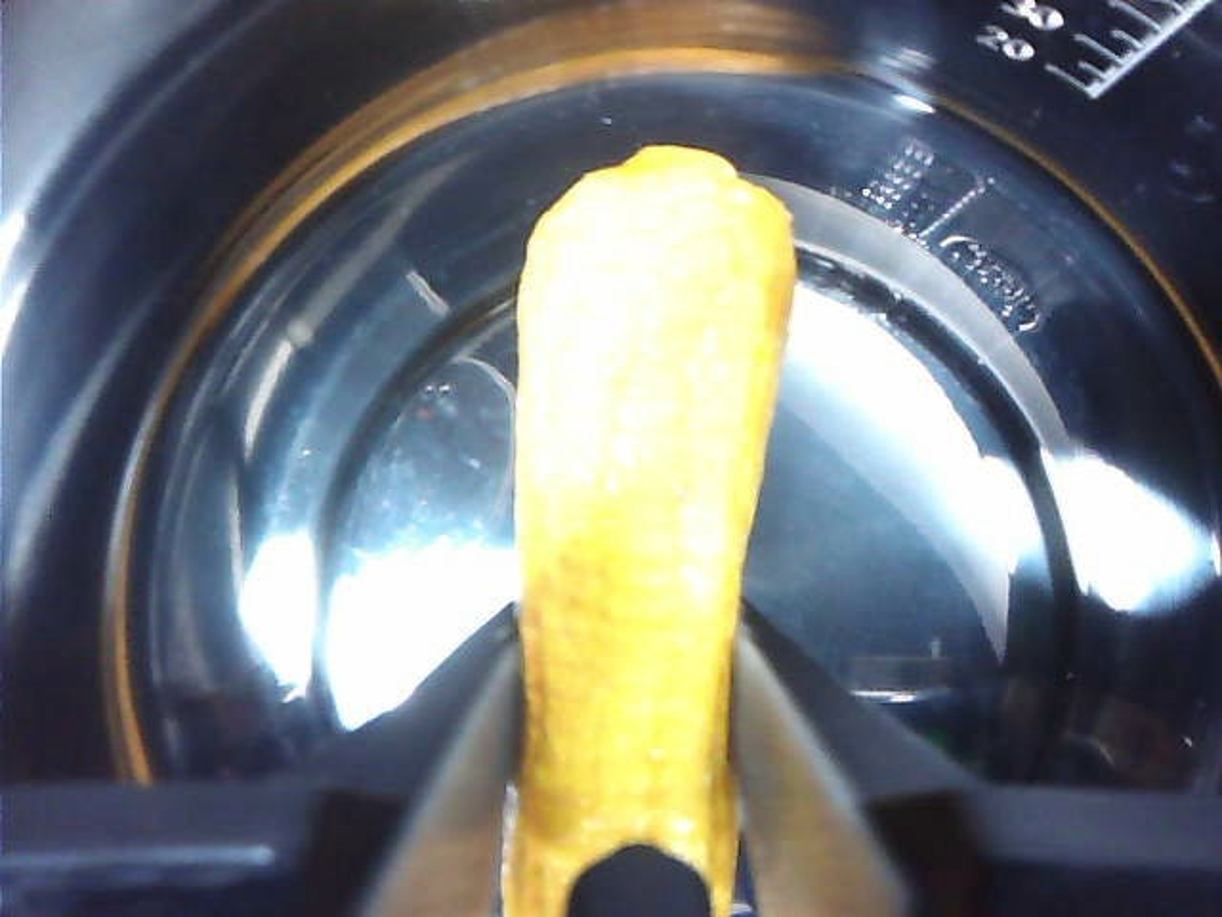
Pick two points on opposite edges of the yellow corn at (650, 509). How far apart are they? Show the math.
True size ≈ 9.0 cm
Edges: (643, 840), (659, 147)
Size in pixels = sqrt((659 - 643)^2 + (840 - 147)^2) = 693 px
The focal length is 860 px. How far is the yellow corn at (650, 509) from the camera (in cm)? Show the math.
Depth = focal length * true size / size in pixels = 860 * 9.0 / 693 = 11.2 cm
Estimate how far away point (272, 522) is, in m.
0.154
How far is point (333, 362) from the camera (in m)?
0.154
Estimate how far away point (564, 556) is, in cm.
11.0
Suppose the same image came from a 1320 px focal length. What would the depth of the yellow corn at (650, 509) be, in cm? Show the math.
Depth = focal length * true size / size in pixels = 1320 * 9.0 / 693 = 17.1 cm
